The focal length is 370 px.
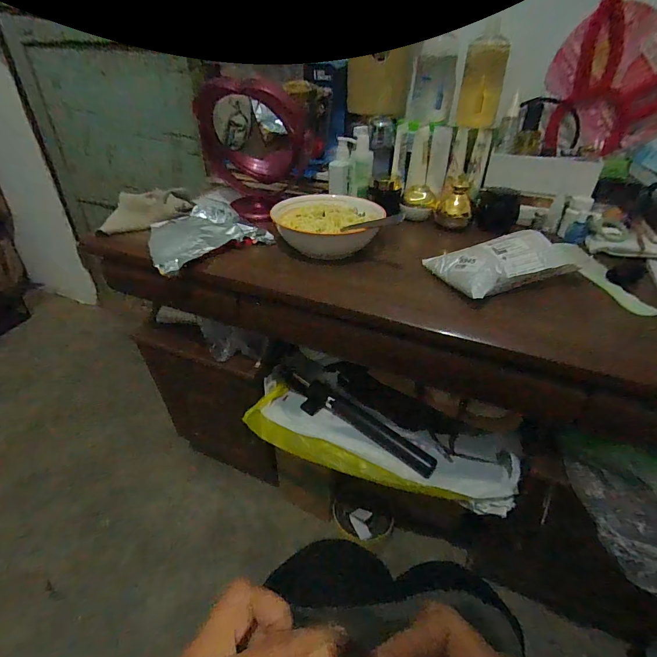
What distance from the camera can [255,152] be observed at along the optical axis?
821 millimetres

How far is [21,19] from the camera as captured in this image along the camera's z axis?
3.457 ft

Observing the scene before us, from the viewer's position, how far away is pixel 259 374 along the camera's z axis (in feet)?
2.36

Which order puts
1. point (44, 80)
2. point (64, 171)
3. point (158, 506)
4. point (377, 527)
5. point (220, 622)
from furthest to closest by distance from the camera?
point (64, 171), point (44, 80), point (158, 506), point (377, 527), point (220, 622)

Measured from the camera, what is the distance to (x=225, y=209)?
2.229 ft

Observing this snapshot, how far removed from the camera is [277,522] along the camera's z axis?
909 mm

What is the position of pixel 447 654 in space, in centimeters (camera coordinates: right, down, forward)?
(5.8, 16.0, 18.3)

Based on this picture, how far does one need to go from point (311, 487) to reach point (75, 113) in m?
1.35

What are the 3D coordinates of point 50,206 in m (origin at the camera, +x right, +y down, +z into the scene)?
(-1.370, -0.600, 1.837)

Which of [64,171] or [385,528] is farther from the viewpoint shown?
[64,171]

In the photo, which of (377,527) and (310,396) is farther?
(377,527)

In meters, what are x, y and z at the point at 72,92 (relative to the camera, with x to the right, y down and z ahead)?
(-0.789, -0.728, 1.149)

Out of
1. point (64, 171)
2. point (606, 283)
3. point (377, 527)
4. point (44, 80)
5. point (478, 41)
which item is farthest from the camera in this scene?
point (64, 171)

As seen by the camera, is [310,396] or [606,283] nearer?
[606,283]

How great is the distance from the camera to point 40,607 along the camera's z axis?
0.79 meters

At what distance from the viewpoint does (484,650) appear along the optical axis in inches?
7.21

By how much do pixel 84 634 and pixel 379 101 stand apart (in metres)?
1.25

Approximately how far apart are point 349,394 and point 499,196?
457mm

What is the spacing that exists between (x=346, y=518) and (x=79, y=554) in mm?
629

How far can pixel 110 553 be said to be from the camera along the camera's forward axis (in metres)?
0.88

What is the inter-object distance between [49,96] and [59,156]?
0.19 meters

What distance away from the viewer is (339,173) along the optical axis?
0.73 metres

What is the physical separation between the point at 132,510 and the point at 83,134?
3.851 feet
